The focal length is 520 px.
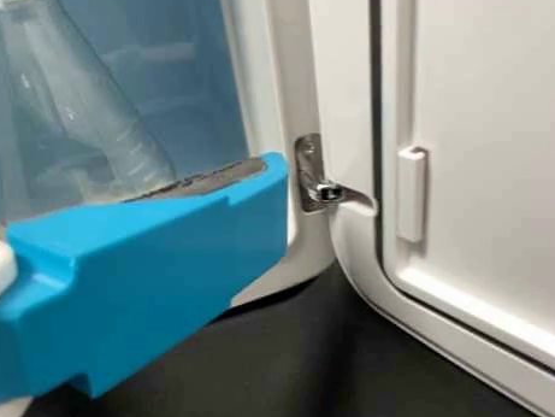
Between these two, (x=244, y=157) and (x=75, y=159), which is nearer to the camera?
(x=75, y=159)

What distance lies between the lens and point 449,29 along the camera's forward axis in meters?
0.14

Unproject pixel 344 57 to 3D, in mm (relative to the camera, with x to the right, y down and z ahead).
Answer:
(22, -49, 173)

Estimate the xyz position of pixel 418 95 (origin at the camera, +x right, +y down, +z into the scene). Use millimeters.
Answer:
(43, -34, 162)

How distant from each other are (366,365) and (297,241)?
2.42 inches

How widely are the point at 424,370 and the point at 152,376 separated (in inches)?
4.30

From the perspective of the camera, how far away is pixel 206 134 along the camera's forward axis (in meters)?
0.35

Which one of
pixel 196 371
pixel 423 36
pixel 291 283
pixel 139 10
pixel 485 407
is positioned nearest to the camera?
pixel 423 36

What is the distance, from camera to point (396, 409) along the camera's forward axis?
18.3cm

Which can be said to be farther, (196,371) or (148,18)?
(148,18)

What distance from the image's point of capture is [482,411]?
0.18 meters

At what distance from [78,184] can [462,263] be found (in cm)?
16.1

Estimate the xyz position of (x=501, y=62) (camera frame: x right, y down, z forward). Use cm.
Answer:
(5.8, -3.8, 13.7)

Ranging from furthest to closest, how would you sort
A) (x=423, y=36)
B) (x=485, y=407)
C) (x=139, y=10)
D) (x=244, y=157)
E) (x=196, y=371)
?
(x=139, y=10), (x=244, y=157), (x=196, y=371), (x=485, y=407), (x=423, y=36)

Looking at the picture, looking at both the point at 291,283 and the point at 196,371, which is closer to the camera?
the point at 196,371

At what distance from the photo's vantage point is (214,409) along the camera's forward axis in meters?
0.20

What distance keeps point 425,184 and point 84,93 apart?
14.6 cm

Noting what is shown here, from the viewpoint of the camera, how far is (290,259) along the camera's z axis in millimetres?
235

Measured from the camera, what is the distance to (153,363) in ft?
0.72

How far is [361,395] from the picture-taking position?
7.46 inches

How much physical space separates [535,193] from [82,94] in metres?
0.18

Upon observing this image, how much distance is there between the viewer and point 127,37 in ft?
1.21

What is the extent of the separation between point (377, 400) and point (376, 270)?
1.92 inches
